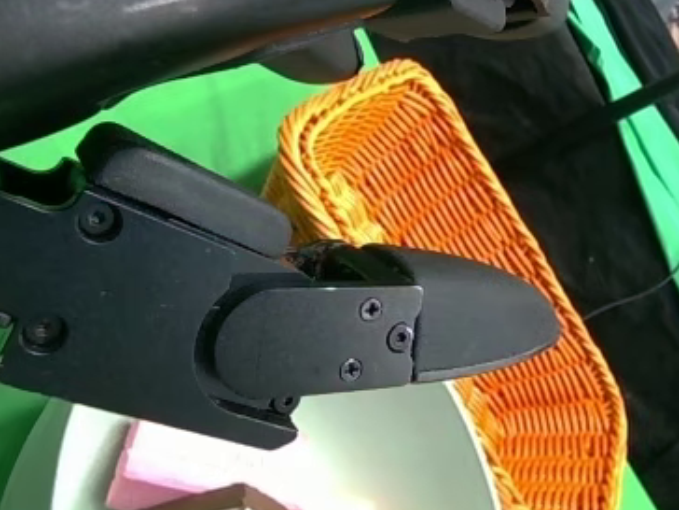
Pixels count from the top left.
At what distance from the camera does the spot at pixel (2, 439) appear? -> The depth is 27.1 cm.
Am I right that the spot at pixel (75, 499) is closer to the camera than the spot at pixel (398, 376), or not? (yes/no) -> no
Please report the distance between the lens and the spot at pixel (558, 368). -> I'd estimate 48.1 cm.
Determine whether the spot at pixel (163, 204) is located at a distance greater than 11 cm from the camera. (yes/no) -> no
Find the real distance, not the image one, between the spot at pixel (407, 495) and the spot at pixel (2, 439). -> I get 15.9 cm.
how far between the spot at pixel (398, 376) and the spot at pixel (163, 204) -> I'd say 3.5 cm.
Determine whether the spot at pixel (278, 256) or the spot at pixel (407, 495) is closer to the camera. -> The nearer one is the spot at pixel (278, 256).
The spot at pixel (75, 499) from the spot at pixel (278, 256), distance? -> Around 21.0 cm, point to point.
